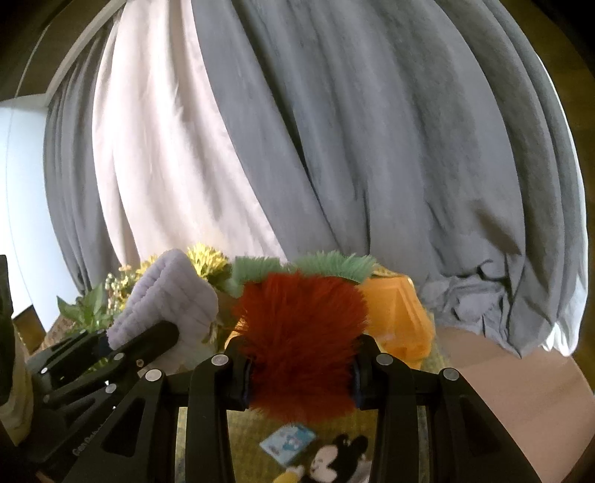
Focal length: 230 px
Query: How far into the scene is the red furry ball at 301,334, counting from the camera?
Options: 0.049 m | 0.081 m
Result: 0.081 m
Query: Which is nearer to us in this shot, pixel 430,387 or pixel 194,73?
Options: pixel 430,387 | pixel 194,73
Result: pixel 430,387
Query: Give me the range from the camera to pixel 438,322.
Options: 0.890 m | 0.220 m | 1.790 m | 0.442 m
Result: 0.442 m
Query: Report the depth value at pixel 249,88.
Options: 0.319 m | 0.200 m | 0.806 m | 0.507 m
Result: 0.319 m
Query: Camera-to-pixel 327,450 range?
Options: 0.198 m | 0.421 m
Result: 0.198 m
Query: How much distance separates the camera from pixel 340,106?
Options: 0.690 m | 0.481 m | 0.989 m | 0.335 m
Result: 0.335 m
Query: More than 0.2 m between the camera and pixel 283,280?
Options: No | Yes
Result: No
